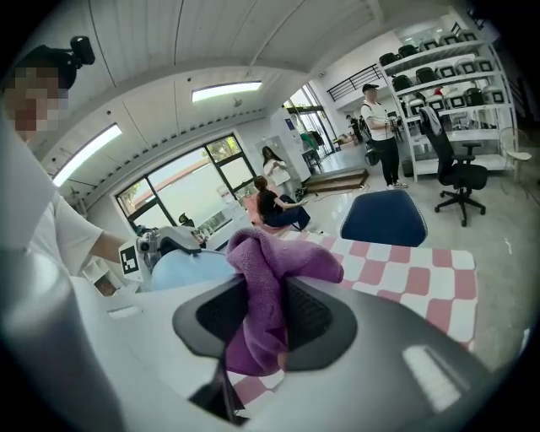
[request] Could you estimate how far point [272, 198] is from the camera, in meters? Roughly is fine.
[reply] It's 2.00 meters away.
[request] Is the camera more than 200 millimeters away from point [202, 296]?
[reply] no
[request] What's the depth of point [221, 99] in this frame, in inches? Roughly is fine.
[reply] Somewhere near 89 inches.
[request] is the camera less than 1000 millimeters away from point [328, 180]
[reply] no
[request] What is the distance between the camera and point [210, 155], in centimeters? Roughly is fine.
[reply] 342 centimeters from the camera.
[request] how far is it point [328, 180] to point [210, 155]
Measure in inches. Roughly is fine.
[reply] 136 inches or so.
